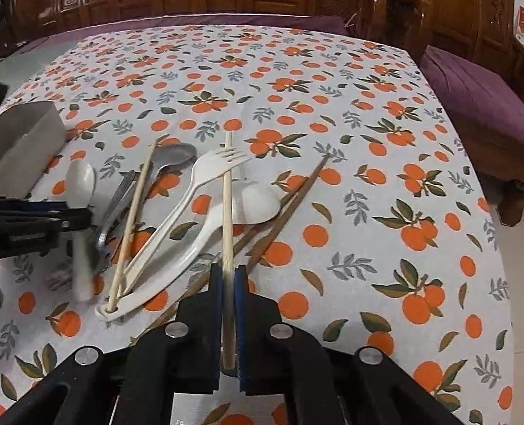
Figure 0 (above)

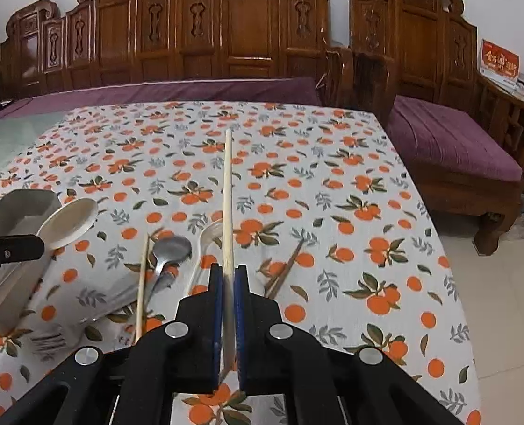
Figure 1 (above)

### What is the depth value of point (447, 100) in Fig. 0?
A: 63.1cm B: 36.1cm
A

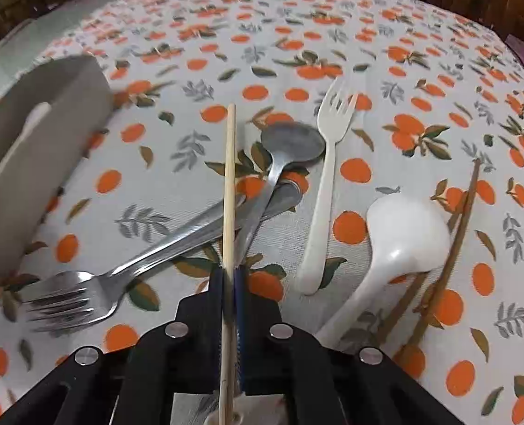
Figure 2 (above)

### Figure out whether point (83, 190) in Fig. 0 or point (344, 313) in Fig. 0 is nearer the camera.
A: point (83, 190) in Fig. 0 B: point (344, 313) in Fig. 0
B

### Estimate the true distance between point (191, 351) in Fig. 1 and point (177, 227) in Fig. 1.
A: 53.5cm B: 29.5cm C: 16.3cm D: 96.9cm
B

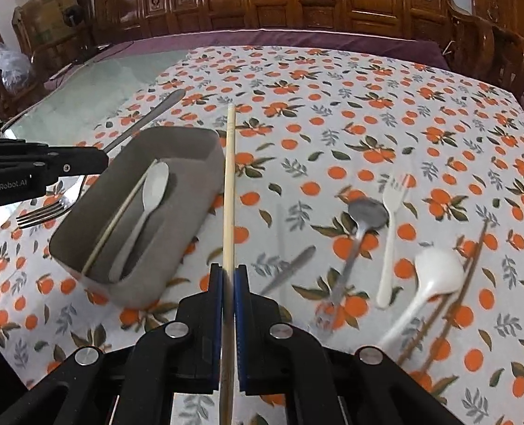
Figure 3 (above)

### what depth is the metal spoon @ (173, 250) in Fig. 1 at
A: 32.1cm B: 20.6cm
A

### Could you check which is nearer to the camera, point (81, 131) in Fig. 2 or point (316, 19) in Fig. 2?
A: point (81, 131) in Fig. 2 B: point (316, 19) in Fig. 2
A

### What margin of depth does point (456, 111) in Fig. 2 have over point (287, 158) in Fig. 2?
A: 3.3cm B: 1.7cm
A

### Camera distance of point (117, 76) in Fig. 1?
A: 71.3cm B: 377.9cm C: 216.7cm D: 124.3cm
D

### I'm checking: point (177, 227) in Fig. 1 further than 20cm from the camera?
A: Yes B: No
A

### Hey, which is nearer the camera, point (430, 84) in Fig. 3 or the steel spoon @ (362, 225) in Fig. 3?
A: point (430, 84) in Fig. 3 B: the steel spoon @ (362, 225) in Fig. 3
B

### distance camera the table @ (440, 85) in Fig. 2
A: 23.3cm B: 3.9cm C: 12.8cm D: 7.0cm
A

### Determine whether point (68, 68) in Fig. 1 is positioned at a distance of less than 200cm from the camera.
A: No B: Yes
B

